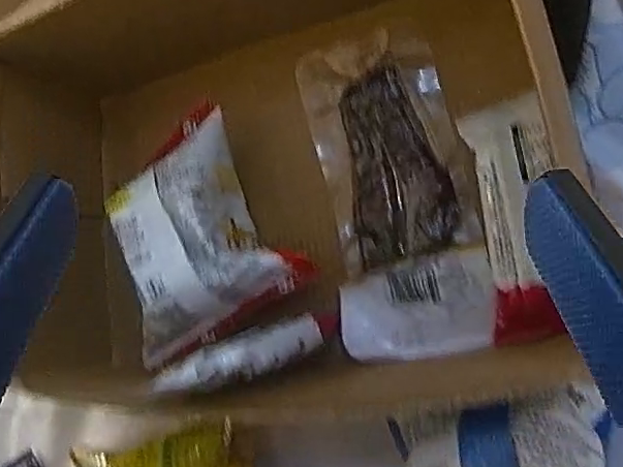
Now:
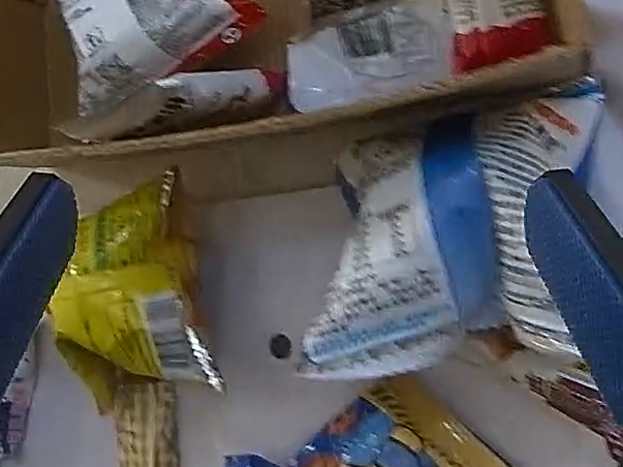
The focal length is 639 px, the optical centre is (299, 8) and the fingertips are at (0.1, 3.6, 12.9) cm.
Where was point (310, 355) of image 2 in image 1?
out of view
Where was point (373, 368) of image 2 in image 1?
out of view
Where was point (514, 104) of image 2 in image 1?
[543, 396]
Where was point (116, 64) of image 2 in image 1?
[177, 310]
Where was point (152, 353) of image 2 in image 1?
out of view
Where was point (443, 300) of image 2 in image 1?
out of view
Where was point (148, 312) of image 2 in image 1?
out of view
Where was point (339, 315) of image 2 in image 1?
out of view
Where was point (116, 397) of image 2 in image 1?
out of view
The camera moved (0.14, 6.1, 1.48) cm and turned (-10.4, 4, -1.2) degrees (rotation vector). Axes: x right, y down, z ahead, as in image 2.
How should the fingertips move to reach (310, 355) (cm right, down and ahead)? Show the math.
Match in image 1: out of view, so can't triangulate
Depth by eye ≈ 17.0 cm
Right of the camera ≈ 0.3 cm
Down from the camera ≈ 10.4 cm
From the fingertips = (right, down, depth) - fingertips = (0.3, 10.4, 17.0) - (0.1, 3.6, 12.9) = (0.2, 6.8, 4.1) cm
Between the fingers? no
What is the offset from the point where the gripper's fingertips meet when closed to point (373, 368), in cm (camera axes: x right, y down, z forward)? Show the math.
Match in image 1: out of view, so can't triangulate
Depth by eye ≈ 16.3 cm
Right of the camera ≈ 2.1 cm
Down from the camera ≈ 10.4 cm
From the fingertips = (right, down, depth) - fingertips = (2.1, 10.4, 16.3) - (0.1, 3.6, 12.9) = (2.0, 6.8, 3.4) cm
Between the fingers? no
